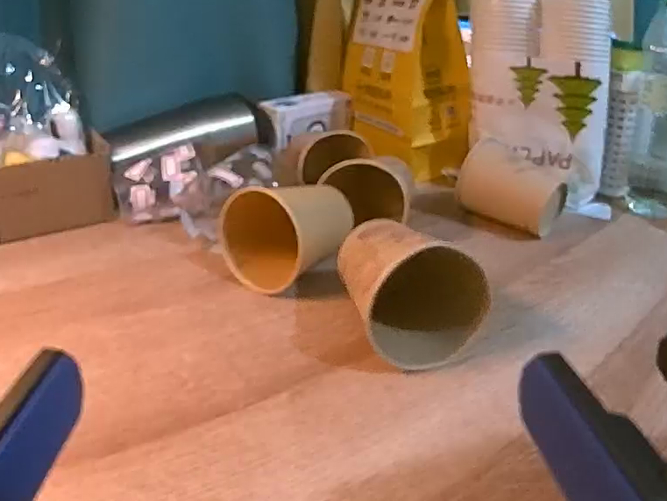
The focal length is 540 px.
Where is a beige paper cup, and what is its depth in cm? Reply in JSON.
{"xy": [419, 291], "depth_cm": 32.0}
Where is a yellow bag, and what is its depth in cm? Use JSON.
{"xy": [404, 58], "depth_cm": 53.1}
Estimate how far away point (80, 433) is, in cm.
22.6
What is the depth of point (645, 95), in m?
0.442
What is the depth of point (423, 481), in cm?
20.7
